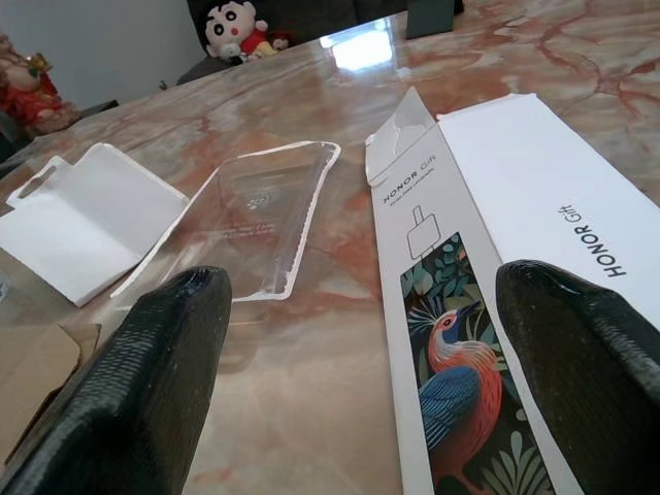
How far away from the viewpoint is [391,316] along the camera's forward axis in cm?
18.3

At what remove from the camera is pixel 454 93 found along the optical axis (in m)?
0.367

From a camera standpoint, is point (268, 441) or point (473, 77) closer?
point (268, 441)

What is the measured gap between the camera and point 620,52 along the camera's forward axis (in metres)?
0.342

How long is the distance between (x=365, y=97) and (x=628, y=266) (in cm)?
33.7

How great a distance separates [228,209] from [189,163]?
5.79 inches

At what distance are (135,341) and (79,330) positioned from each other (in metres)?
0.193

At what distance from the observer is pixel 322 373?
171mm

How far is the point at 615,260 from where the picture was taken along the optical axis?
132mm

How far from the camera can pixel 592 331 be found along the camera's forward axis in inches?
2.61

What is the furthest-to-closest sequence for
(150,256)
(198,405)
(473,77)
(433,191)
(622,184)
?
(473,77) > (150,256) > (433,191) > (622,184) > (198,405)

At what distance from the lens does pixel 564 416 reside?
7.5cm

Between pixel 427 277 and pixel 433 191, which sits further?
pixel 433 191

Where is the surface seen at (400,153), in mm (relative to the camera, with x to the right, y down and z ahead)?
(42, -58, 263)

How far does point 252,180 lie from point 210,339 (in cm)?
26.2

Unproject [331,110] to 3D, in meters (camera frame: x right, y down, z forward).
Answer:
(-0.002, -0.135, 0.422)

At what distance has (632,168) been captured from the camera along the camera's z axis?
8.68 inches

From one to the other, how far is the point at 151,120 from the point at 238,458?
594 millimetres

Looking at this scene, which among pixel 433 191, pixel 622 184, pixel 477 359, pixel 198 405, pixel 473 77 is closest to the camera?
pixel 198 405

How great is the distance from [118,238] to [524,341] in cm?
27.4

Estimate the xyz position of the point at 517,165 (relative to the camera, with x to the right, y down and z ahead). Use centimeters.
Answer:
(8.5, -3.6, 19.2)

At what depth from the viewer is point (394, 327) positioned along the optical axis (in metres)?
0.176
